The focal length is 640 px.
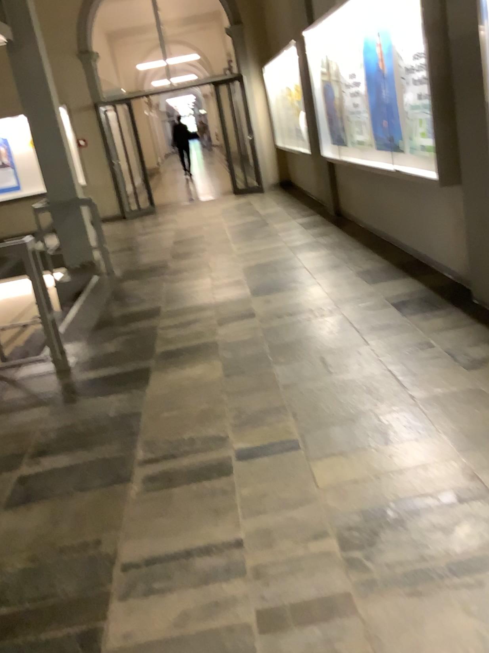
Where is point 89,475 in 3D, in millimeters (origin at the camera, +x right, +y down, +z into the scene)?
(-712, 680, 2941)

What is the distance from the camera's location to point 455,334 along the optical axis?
12.2 feet

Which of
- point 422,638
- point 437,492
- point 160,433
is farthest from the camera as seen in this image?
point 160,433

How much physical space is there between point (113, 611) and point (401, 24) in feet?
13.6

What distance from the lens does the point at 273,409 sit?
10.6 ft

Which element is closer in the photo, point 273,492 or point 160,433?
point 273,492

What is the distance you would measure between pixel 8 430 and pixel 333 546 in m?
2.17

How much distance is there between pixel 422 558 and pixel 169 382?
83.2 inches

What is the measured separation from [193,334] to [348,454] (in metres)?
2.12

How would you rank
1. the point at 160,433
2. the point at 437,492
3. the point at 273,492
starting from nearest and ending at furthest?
the point at 437,492, the point at 273,492, the point at 160,433

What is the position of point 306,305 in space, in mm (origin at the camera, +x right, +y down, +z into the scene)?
(464, -160, 4745)

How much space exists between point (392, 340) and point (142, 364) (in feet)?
5.35

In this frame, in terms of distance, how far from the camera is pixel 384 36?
473cm

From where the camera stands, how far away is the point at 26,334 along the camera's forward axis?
486 cm

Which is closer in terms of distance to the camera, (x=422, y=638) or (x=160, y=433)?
(x=422, y=638)

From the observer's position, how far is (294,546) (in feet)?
7.20

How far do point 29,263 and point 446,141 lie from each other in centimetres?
295

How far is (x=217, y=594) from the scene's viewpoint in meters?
2.04

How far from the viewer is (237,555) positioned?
7.23 ft

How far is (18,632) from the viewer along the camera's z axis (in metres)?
2.06

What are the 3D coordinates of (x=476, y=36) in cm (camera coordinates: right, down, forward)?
(121, -151, 327)

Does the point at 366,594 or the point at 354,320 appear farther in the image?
the point at 354,320

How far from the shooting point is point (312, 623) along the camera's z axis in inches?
73.1
